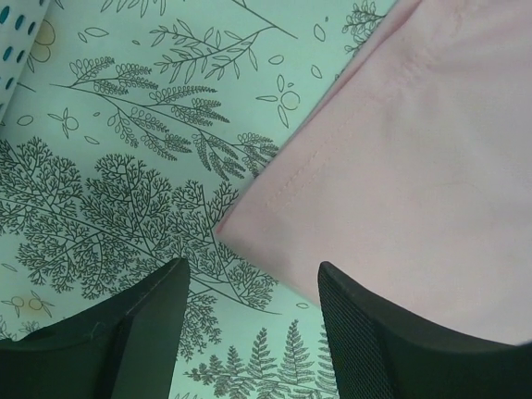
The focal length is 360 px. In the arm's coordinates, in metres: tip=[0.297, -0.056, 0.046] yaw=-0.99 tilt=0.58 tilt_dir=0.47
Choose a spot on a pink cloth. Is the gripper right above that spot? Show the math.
Pink cloth: at (415, 184)
Spot straight below the gripper: (246, 242)
Gap right in the image ≈ 0.081 m
Gap up in the image ≈ 0.029 m
Image right, in the arm's axes = (cos(yaw), sin(yaw)) = (cos(-0.99), sin(-0.99)) = (0.549, -0.836)
Image up, in the arm's axes = (-sin(yaw), cos(yaw)) = (0.836, 0.549)
Move = gap right × image right + gap up × image up = 0.081 × (0.549, -0.836) + 0.029 × (0.836, 0.549) = (0.069, -0.052) m
Target = tip + move = (0.297, -0.056) + (0.069, -0.052) = (0.366, -0.108) m
Distance to move = √(0.069² + (-0.052)²) = 0.086 m
Lined up (within 0.02 m)? 0.086 ≥ 0.02, so no
